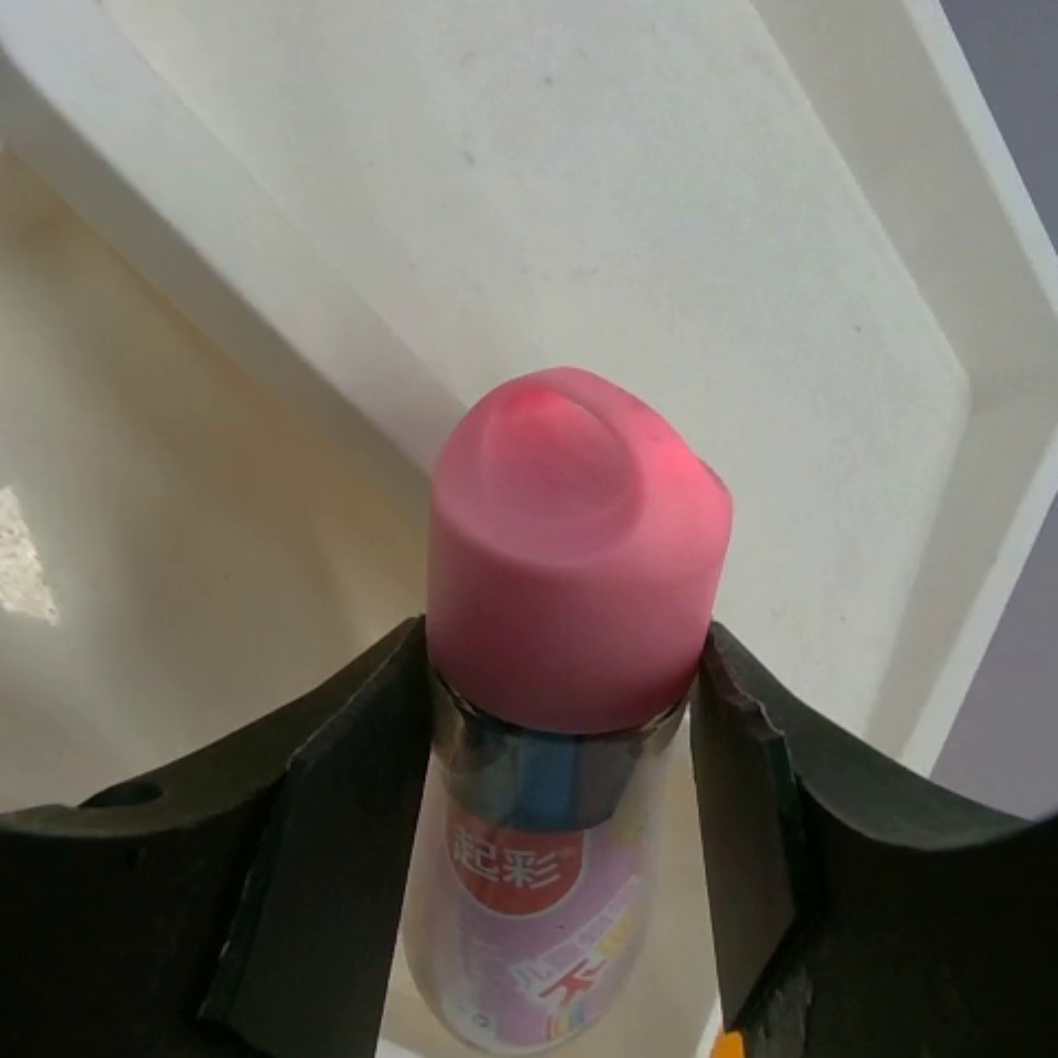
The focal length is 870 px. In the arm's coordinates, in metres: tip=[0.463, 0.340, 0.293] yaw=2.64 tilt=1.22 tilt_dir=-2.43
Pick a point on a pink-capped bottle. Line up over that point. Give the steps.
Pink-capped bottle: pixel (583, 523)
Spot straight below the gripper: (295, 658)
Error right in the picture ~ -0.024 m, after correcting for the viewing angle (in raw pixels, the point is right of the landing spot)
Error up in the picture ~ 0.012 m
Picture right, in the arm's axes = (cos(yaw), sin(yaw)) = (cos(2.64), sin(2.64)) = (-0.877, 0.481)
Picture up, in the arm's axes = (-sin(yaw), cos(yaw)) = (-0.481, -0.877)
Move = error right * picture right + error up * picture up = -0.024 * (-0.877, 0.481) + 0.012 * (-0.481, -0.877) = (0.015, -0.022) m
Goal = tip + move = (0.463, 0.340) + (0.015, -0.022) = (0.478, 0.318) m
Distance to move = sqrt(0.015**2 + (-0.022)**2) = 0.027 m
Lined up already (within 0.02 m)? 0.027 >= 0.02, so no
